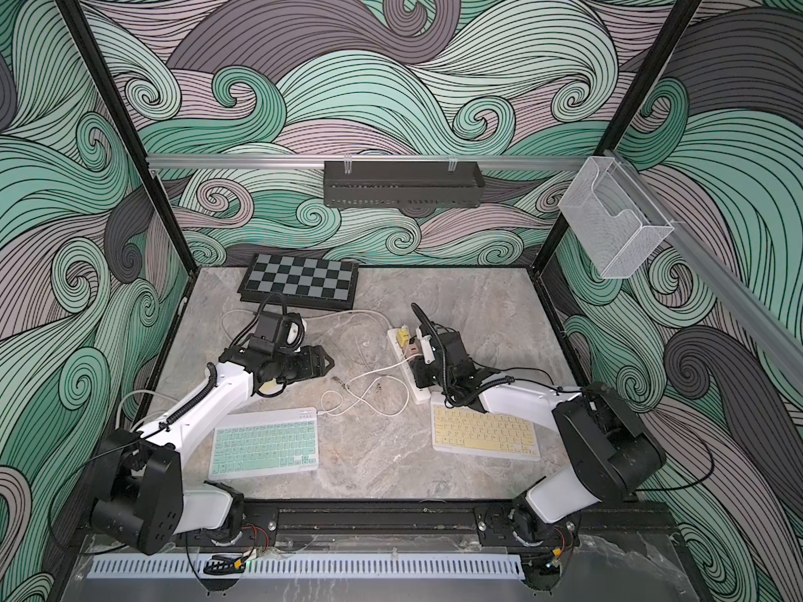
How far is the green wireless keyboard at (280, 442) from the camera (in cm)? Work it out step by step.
Opposite edges: (242, 445), (319, 439)
Physical size ≈ 18.0 cm
Apparent size = √((319 − 242)² + (445 − 439)²) = 77 px
Focal length ≈ 360 px
Distance = focal length × physical size / apparent size = 360 × 18.0 / 77 = 84.2 cm
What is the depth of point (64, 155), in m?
0.725
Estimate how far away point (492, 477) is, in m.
0.816
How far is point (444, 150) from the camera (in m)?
0.970
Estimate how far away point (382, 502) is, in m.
0.792
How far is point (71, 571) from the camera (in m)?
0.707
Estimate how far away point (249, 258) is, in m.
1.228
